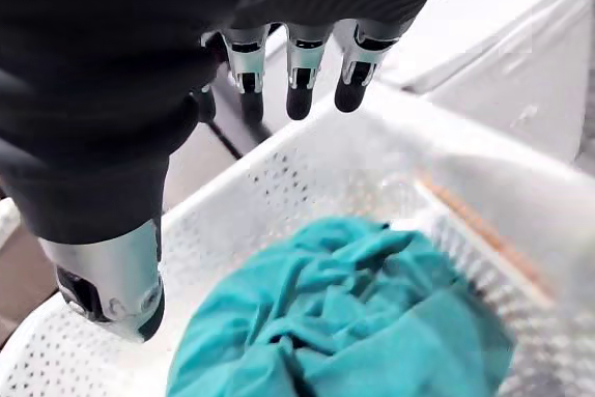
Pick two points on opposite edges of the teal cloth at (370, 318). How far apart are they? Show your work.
Actual size ~ 20.0 cm
Endpoints: (192, 318), (497, 318)
Apparent size = 497 - 192 = 305 px
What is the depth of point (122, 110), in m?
0.050
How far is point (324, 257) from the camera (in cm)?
22.0
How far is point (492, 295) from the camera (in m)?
0.145
